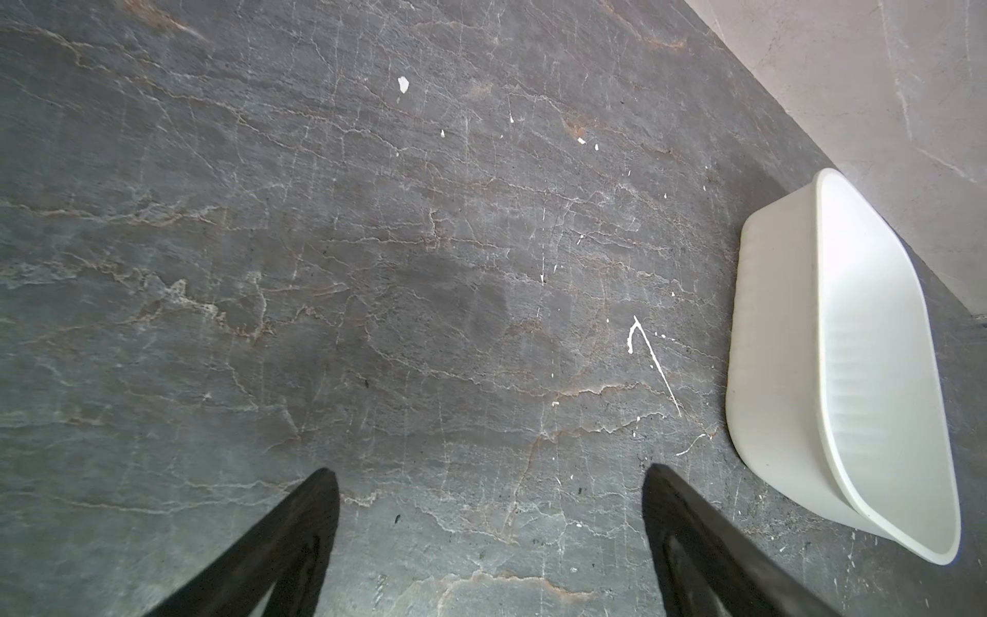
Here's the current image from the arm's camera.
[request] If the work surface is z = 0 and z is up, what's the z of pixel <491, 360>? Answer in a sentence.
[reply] It's 0.000 meters up.
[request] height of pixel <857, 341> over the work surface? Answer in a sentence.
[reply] Its height is 0.023 meters.
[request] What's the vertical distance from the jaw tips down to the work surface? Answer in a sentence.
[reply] The drop is 0.072 meters.
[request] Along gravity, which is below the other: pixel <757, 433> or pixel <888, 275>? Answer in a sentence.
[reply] It's pixel <757, 433>.
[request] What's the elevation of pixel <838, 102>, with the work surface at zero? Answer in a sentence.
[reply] Its height is 0.034 meters.
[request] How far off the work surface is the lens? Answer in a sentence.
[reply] The camera is at 0.168 meters.
